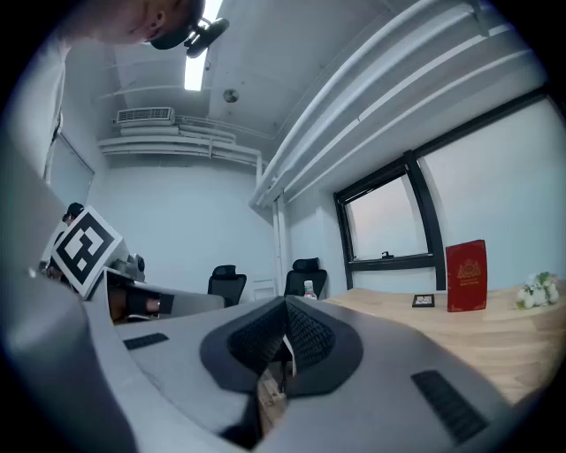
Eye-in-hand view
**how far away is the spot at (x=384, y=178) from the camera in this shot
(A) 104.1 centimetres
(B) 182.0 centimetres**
A

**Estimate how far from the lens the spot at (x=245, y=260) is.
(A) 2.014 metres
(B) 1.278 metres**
A

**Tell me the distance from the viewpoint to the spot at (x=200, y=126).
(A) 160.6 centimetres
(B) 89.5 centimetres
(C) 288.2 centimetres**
A

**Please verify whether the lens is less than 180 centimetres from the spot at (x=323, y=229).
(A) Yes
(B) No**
A

